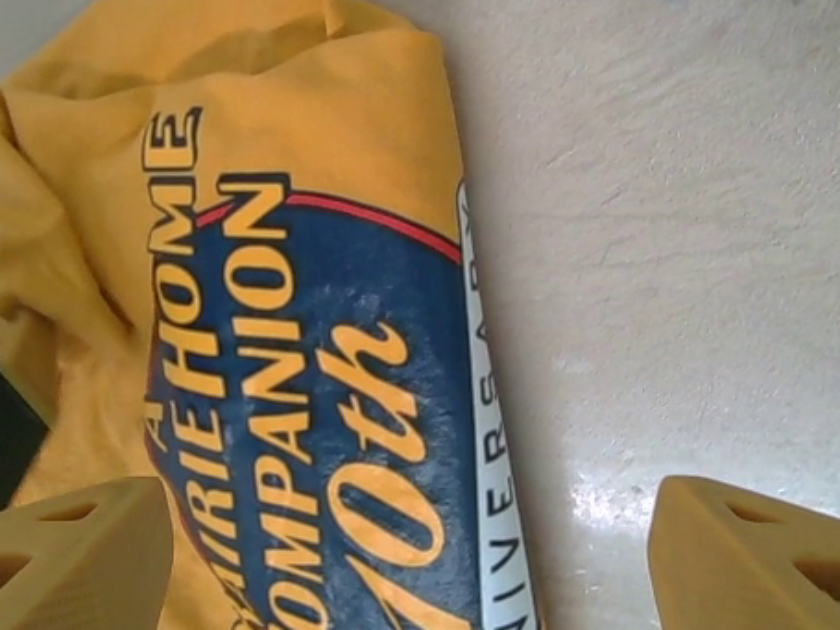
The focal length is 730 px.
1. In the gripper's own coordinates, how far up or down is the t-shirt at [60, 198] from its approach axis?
It's 0.022m down in the gripper's frame.
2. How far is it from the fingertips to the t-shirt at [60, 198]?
Estimated at 0.196m.
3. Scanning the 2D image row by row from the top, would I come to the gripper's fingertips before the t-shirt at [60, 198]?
No.
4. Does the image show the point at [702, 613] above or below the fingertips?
In the image, the point at [702, 613] is below the fingertips.
